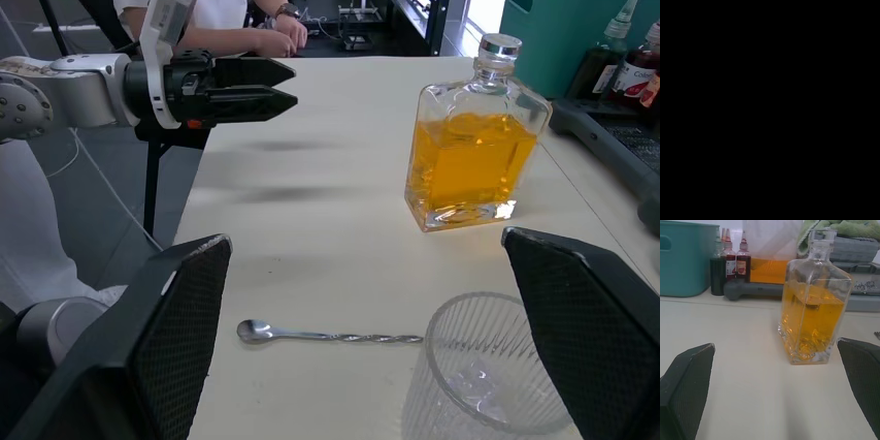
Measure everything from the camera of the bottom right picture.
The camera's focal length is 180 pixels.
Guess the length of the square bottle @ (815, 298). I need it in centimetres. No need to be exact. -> About 16cm
